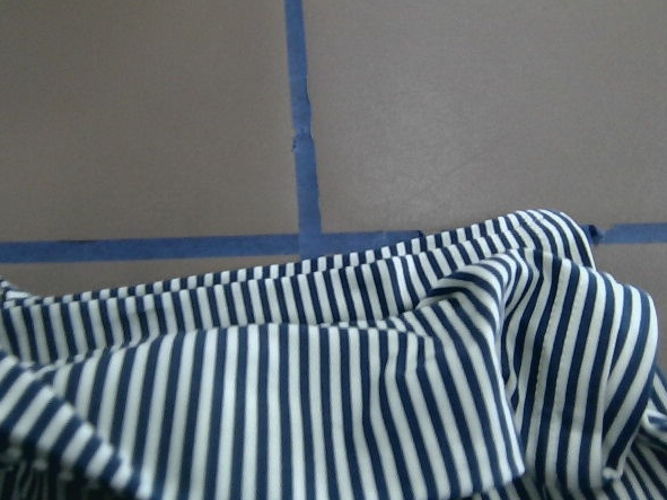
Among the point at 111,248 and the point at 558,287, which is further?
the point at 111,248

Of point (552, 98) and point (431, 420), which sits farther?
point (552, 98)

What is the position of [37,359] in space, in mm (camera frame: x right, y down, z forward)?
(-102, 38, 179)

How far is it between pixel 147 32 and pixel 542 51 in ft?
0.696

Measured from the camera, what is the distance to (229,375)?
6.16 inches

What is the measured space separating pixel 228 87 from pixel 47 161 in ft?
0.295

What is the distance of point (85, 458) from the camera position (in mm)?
138

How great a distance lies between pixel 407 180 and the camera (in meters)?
0.241

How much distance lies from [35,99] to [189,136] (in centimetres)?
7.6

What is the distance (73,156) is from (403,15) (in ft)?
0.620

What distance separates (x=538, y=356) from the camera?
18.4cm

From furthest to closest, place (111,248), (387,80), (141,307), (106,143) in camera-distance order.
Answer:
(387,80), (106,143), (111,248), (141,307)

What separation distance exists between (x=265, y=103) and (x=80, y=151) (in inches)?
3.46

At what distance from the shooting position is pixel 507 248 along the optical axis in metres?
0.211

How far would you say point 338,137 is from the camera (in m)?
0.249

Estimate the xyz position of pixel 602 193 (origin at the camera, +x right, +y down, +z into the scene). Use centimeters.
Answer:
(12.6, -2.6, 24.5)

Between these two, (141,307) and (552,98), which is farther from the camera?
(552,98)

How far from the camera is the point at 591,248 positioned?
0.230 m

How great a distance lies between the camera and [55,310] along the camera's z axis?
0.183 m

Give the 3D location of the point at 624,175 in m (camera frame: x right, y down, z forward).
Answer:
(0.139, -0.036, 0.251)

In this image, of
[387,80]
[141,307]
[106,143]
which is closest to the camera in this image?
[141,307]

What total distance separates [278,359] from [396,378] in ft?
0.122

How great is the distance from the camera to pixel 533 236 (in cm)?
21.6
